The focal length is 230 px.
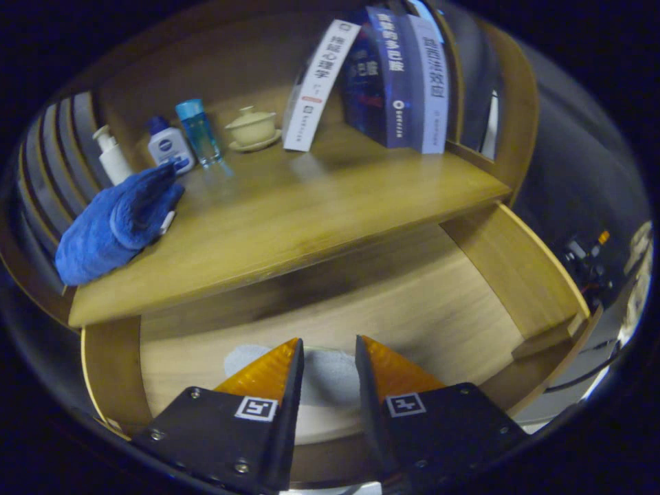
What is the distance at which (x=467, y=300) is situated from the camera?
218 mm

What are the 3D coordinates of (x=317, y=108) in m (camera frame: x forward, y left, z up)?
(0.226, 0.015, 0.195)

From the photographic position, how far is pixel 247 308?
24.3cm

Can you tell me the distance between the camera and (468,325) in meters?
0.20

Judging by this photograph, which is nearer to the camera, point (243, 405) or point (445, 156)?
point (243, 405)

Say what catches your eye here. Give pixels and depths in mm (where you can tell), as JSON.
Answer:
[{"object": "white folded cloth", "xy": [330, 378]}, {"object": "blue cap", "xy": [158, 124]}, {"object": "wooden drawer", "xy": [522, 275], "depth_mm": 172}, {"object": "rolled blue towel", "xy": [115, 223]}, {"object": "countertop", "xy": [296, 214], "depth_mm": 177}, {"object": "white pump bottle", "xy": [111, 157]}]

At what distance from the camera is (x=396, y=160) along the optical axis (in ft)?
0.76

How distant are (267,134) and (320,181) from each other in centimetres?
17.0

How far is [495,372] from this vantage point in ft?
0.50

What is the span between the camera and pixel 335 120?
369 mm

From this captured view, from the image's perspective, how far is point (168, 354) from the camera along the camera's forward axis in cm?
20.3

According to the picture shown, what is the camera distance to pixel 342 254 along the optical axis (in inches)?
6.19

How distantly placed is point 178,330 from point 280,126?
0.41 metres

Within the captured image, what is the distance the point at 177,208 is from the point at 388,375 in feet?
0.89

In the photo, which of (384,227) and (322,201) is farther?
(322,201)

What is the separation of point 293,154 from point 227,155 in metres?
0.14

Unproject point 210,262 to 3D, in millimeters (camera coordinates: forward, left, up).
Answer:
(149, 88, -12)
